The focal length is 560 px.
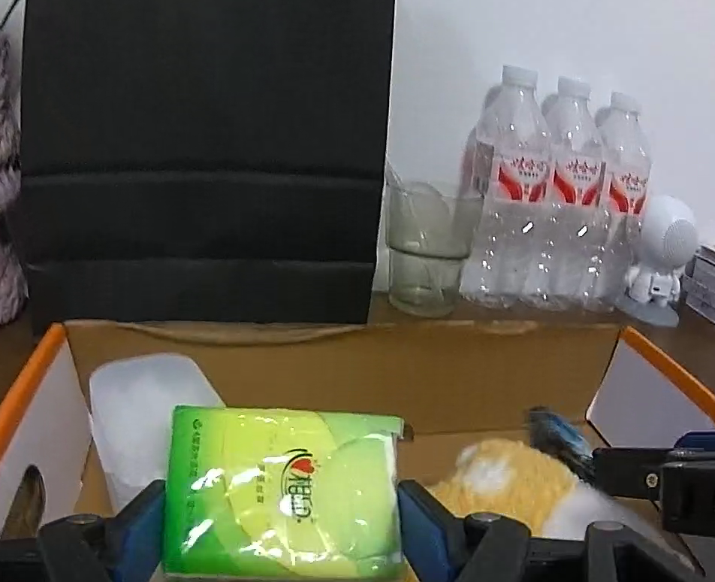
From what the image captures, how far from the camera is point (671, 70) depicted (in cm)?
53.2

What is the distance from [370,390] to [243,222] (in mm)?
155

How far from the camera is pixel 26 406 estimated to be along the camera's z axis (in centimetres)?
19.7

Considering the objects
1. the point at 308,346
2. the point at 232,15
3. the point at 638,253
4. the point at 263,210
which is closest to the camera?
the point at 308,346

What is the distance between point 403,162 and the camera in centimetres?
52.0

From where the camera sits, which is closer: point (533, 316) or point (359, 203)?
point (359, 203)

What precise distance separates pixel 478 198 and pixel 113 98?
0.32m

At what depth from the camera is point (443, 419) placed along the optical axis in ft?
1.06

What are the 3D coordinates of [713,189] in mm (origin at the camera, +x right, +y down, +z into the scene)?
(455, -140, 603)

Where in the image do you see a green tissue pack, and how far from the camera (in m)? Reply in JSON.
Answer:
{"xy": [282, 498], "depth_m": 0.131}

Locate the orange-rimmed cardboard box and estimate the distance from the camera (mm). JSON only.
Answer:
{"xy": [327, 348], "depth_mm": 289}

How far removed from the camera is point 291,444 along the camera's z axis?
0.461 ft

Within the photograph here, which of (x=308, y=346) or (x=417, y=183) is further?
(x=417, y=183)

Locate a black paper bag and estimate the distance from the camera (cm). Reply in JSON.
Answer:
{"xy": [207, 115], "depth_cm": 35.5}

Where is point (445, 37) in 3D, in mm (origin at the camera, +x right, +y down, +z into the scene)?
(86, -235, 481)

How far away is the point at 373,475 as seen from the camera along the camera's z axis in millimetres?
139

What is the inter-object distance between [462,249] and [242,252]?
202mm

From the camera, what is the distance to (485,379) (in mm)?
318

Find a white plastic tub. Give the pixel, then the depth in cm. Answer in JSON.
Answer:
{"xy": [147, 408], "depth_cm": 17.9}

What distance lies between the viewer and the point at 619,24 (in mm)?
503

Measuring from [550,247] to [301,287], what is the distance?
261 mm

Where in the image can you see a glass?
(429, 258)
